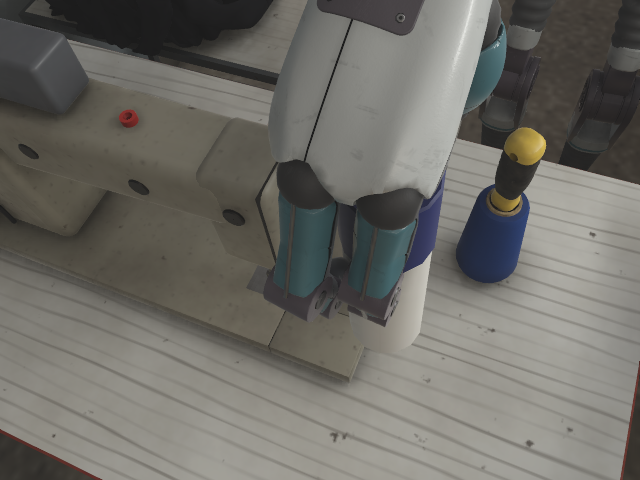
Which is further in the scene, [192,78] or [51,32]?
[192,78]

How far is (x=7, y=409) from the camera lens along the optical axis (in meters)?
0.66

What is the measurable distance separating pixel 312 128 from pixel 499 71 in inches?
3.20

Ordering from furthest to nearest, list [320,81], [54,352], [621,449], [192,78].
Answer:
[192,78] → [54,352] → [621,449] → [320,81]

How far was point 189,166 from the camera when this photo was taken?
50.4 centimetres

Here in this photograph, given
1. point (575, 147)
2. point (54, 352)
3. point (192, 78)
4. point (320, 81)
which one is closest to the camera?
point (320, 81)

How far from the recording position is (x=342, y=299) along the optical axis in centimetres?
24.4

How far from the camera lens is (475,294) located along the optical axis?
677mm

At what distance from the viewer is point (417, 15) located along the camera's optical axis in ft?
0.61

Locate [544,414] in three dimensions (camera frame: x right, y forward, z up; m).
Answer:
(0.231, 0.603, -0.179)

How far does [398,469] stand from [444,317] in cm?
17.4

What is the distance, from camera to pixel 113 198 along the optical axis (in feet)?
2.51

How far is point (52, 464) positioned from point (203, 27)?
41.08 inches

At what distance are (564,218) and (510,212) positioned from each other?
0.18 metres

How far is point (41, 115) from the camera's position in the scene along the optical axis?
548 millimetres

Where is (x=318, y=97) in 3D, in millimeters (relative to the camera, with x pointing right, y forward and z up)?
(0, 193, 47)

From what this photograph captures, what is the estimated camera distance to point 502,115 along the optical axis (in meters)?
1.28

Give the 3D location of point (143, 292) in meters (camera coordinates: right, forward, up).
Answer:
(-0.208, 0.691, -0.062)

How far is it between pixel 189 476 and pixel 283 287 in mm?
441

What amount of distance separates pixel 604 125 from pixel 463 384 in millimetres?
849

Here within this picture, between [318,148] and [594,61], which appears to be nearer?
[318,148]

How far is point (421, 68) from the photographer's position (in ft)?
0.61
